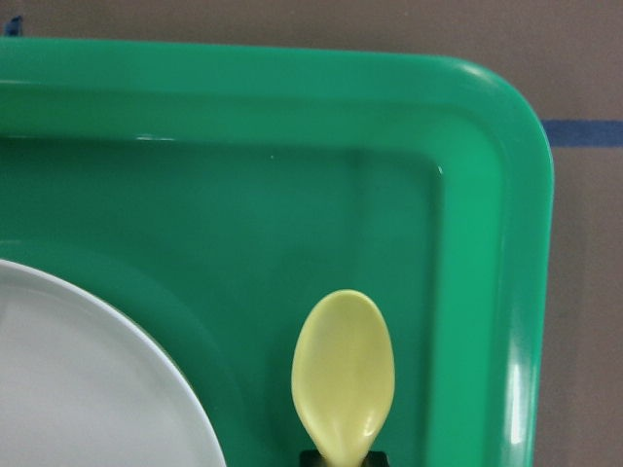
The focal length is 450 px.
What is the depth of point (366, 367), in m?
0.15
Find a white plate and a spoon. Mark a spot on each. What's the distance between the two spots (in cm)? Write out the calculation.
White plate: at (93, 396), depth ~ 15.9 cm
Spoon: at (343, 365), depth ~ 14.8 cm
Offset across the image ~ 8.8 cm
Depth offset = 15.9 - 14.8 = 1.1 cm
Distance = sqrt(offset across the image**2 + depth offset**2) = sqrt(8.8**2 + 1.1**2) = 8.9 cm
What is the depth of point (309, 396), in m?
0.15
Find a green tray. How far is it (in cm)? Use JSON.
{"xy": [210, 187], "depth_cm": 16.1}
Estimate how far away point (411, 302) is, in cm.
16.4
